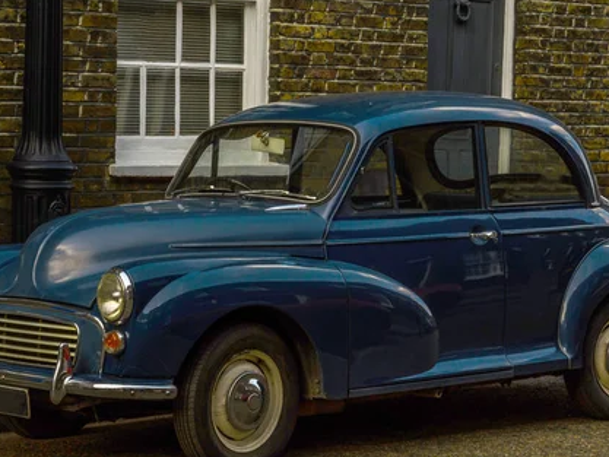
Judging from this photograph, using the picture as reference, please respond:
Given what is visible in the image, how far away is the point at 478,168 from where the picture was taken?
35.5ft

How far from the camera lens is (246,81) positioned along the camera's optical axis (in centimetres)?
1588

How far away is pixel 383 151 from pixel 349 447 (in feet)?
4.64

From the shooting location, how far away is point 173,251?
9.30 metres

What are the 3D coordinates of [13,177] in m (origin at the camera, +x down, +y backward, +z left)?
(-0.29, -12.56, 1.67)

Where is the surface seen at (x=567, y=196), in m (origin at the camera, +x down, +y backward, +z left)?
(-0.17, -11.36, -1.37)

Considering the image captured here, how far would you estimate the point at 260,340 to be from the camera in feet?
30.6

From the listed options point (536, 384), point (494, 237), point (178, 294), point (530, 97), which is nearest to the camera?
point (178, 294)

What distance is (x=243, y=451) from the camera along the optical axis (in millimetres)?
9322

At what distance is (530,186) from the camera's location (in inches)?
439

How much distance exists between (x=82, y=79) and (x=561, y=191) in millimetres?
4309

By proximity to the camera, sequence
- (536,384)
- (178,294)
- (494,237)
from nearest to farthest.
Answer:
1. (178,294)
2. (494,237)
3. (536,384)

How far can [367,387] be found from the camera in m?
9.84

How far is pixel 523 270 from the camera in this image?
10.8 metres

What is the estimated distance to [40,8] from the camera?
12385 mm

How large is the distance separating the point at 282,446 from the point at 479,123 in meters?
2.25

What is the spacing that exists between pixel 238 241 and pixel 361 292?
63 centimetres

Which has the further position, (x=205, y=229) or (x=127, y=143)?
(x=127, y=143)

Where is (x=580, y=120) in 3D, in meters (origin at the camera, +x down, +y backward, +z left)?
(-0.91, -18.37, -2.32)

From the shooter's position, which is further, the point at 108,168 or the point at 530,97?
the point at 530,97

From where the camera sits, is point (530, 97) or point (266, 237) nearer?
point (266, 237)

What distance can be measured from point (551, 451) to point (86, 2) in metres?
5.59

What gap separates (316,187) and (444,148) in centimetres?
84
